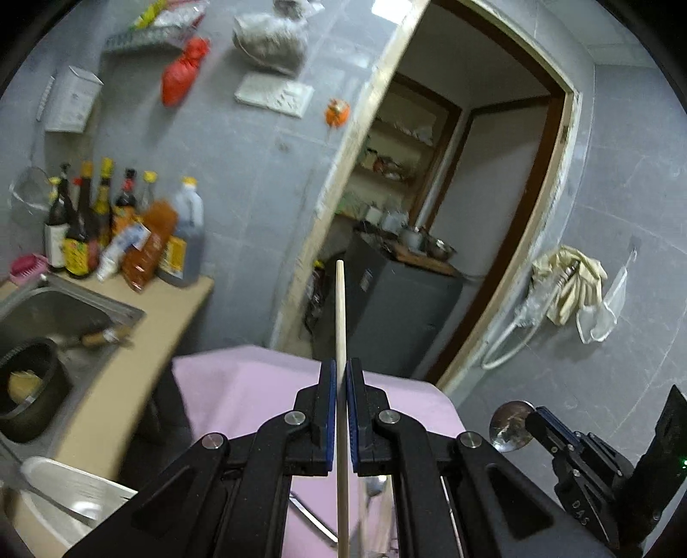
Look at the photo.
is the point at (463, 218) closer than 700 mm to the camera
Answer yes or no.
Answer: No
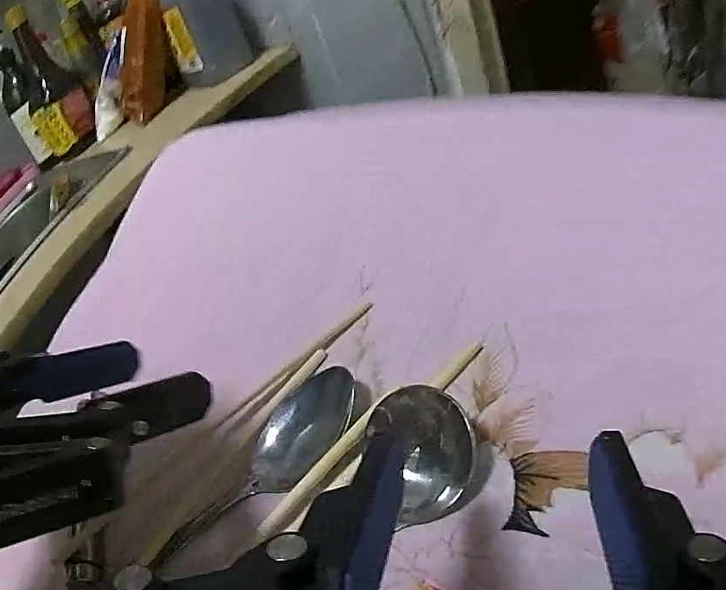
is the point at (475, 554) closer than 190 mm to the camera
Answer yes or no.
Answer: Yes
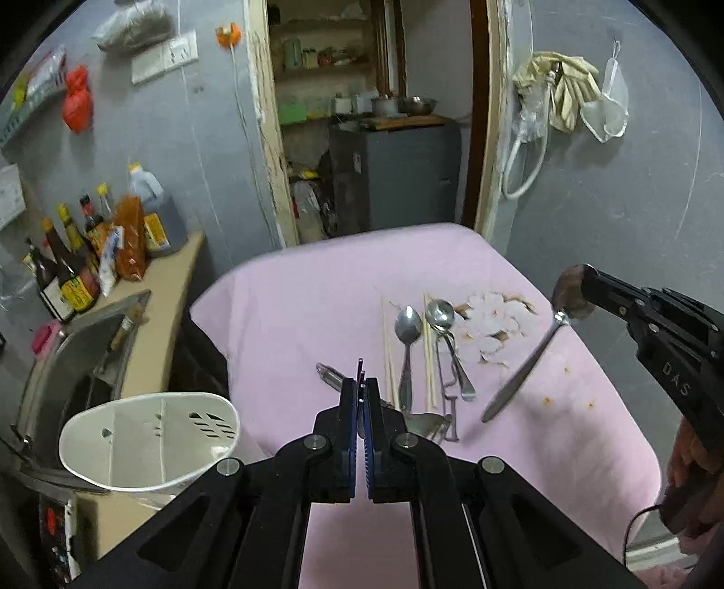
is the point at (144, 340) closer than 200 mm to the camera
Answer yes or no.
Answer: No
